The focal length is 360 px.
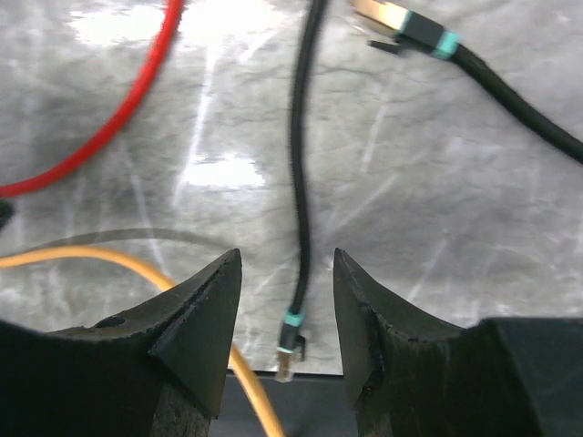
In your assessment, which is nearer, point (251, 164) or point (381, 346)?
point (381, 346)

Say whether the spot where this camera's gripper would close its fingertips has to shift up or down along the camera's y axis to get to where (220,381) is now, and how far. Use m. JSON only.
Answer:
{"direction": "down", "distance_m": 0.035}

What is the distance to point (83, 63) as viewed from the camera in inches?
6.21

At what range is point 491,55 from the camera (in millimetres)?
138

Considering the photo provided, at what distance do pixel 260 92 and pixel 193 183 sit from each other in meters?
0.05

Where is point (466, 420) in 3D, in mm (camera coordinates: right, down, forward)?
(19, 22, 39)

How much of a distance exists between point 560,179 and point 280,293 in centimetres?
14.0

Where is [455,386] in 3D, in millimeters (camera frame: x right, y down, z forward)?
(18, 20, 41)

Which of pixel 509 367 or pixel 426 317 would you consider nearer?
pixel 509 367

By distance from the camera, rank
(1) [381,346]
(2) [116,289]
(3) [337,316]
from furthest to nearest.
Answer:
(2) [116,289] → (3) [337,316] → (1) [381,346]

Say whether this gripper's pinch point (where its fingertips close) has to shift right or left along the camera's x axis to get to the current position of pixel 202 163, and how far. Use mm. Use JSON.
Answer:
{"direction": "left", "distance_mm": 40}

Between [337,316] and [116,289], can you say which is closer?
[337,316]

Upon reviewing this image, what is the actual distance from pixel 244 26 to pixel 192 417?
139mm

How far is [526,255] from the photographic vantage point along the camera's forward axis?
166 mm

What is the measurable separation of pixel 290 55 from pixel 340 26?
23mm

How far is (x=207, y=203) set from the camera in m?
0.18

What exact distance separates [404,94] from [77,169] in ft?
0.52

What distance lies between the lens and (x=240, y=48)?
5.83 inches

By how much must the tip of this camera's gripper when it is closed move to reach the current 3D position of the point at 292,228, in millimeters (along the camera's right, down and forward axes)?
(3, -12, 26)

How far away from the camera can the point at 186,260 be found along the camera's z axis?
189 millimetres

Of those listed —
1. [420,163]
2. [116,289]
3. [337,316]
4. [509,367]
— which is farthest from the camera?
[116,289]

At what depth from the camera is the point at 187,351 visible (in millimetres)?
82

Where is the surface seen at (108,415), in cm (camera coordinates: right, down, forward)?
(-3.0, 3.1, 5.5)

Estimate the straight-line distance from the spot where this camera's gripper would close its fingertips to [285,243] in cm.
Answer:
3.0

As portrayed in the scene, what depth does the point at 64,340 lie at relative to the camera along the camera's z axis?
0.138 feet

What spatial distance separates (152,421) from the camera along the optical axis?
6.9cm

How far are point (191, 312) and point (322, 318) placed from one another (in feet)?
0.39
